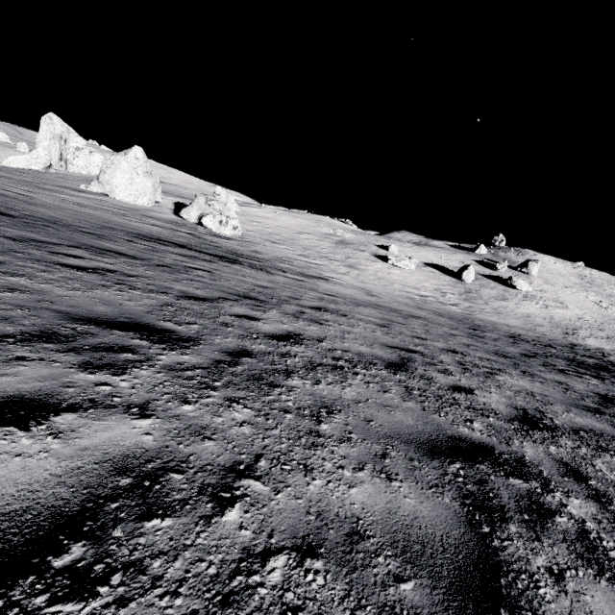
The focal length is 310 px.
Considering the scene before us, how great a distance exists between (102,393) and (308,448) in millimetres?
1662

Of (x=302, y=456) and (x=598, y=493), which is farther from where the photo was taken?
(x=598, y=493)

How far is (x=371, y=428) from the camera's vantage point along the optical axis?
312cm

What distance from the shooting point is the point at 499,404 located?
522cm

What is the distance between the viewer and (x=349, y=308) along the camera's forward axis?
11195mm

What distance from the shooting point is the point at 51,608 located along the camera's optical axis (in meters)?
1.10

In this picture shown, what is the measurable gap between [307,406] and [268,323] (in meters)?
3.02

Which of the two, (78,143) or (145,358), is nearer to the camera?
(145,358)

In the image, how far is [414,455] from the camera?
9.39ft

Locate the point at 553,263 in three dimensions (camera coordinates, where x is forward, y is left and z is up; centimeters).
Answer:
(6444, -5145, 916)

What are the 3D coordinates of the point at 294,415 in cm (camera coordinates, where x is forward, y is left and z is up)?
(291, 12, -102)

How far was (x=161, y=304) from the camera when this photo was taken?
5.16 metres

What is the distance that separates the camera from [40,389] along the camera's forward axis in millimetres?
2195

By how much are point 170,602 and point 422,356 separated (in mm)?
6608

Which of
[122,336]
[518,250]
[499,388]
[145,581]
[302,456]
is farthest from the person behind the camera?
[518,250]

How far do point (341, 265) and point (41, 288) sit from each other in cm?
2791

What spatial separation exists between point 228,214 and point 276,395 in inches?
1008

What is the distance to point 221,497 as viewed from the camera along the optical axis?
1779 millimetres

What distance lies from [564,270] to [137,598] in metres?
81.9

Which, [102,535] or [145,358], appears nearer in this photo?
[102,535]

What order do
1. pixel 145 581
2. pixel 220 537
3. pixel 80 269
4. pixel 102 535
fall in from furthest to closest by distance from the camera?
pixel 80 269, pixel 220 537, pixel 102 535, pixel 145 581

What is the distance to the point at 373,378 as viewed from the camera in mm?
4668

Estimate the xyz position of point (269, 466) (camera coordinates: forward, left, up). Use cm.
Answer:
(214, 26, -111)
